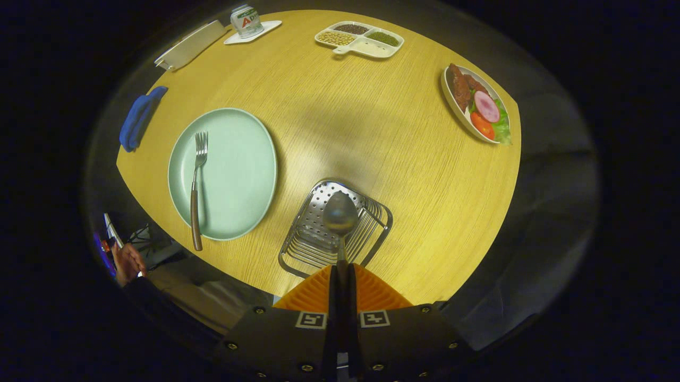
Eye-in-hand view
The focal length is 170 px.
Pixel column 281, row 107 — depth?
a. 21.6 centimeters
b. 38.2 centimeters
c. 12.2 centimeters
a.
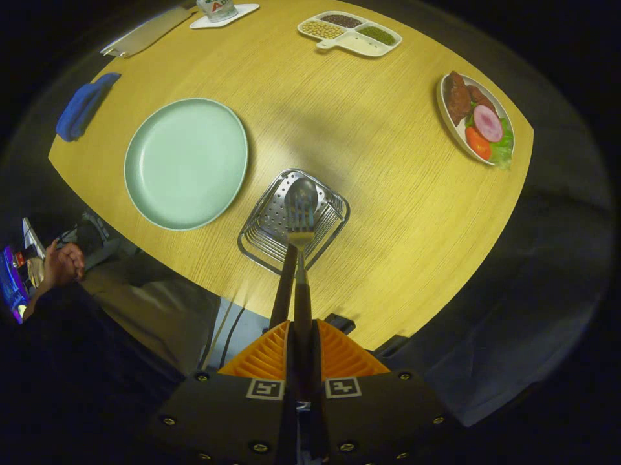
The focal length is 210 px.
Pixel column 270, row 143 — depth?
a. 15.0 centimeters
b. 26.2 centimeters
b.
